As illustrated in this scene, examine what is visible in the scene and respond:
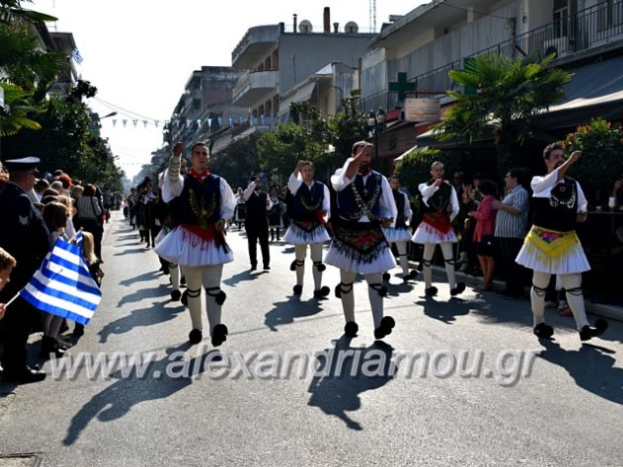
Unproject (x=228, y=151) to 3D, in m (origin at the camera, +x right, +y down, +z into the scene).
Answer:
(-7.06, -6.97, 68.57)

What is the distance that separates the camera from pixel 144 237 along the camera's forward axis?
2760cm

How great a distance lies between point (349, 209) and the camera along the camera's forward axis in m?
8.33

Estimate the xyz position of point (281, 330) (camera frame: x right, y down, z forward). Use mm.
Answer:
(-326, 1063, 8863)

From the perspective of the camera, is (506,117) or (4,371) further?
(506,117)

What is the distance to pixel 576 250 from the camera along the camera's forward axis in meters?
7.98

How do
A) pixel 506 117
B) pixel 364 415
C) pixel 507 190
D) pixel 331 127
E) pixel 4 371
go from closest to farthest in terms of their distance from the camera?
1. pixel 364 415
2. pixel 4 371
3. pixel 507 190
4. pixel 506 117
5. pixel 331 127

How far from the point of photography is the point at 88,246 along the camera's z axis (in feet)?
27.2

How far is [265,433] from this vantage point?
516cm

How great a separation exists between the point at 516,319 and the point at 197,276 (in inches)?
153

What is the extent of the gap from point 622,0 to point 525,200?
35.3ft

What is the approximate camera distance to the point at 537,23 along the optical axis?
23959 millimetres

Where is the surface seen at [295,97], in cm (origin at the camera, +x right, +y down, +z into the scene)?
(-113, -977, 5786)

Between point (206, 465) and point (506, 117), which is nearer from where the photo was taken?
point (206, 465)

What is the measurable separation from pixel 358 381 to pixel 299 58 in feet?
202

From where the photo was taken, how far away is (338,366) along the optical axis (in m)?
7.03

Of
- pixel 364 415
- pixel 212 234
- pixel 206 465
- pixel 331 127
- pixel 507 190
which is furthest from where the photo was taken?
pixel 331 127

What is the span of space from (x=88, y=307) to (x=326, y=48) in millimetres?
62297

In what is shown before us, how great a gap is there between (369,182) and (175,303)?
4225 millimetres

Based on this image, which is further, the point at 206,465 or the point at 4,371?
the point at 4,371

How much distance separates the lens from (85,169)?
132ft

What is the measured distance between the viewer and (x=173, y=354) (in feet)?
25.2

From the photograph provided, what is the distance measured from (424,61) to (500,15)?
595 cm
